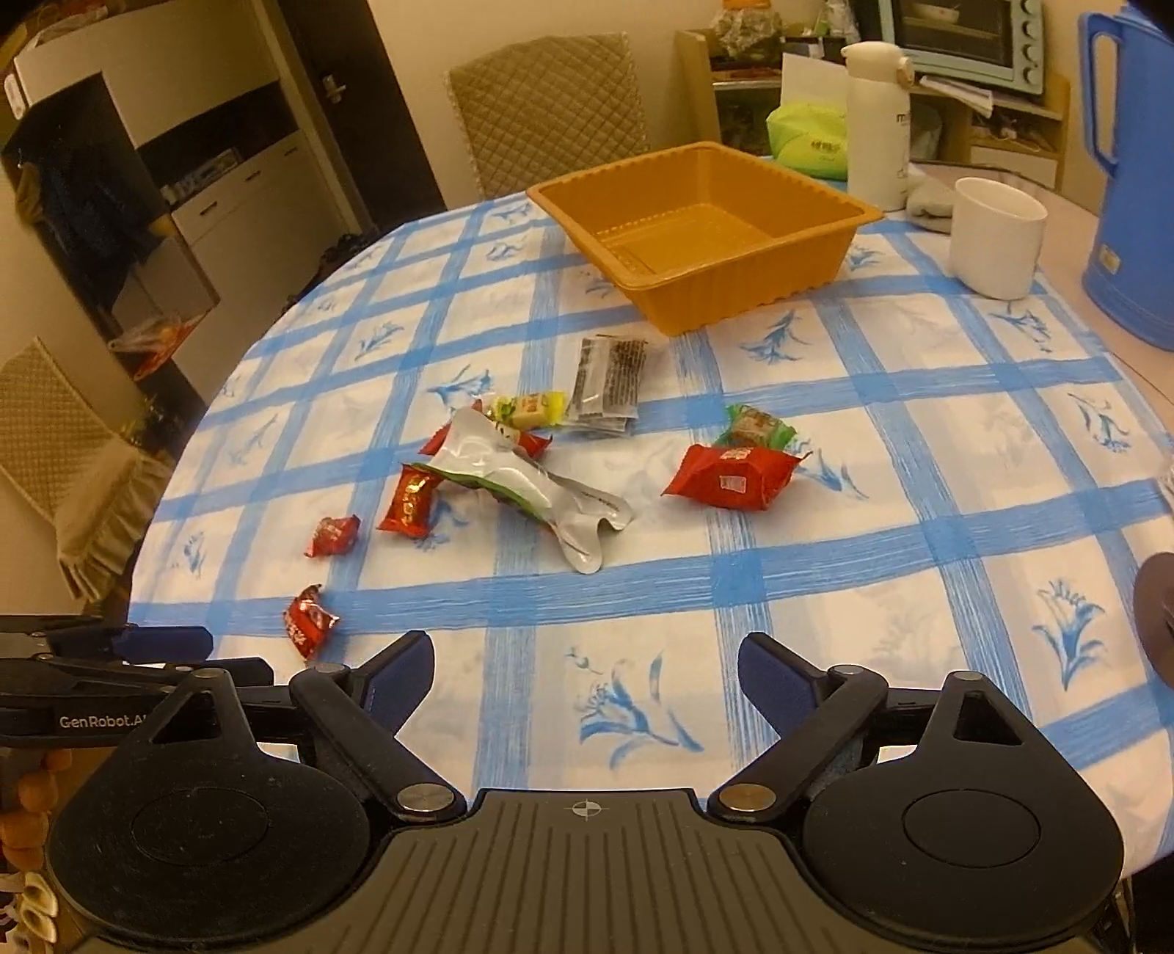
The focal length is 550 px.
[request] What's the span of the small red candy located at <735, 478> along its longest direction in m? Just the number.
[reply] 0.059
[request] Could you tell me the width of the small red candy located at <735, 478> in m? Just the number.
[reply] 0.032
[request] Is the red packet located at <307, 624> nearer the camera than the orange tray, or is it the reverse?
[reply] red packet
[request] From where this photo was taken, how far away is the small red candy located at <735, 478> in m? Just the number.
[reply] 0.265
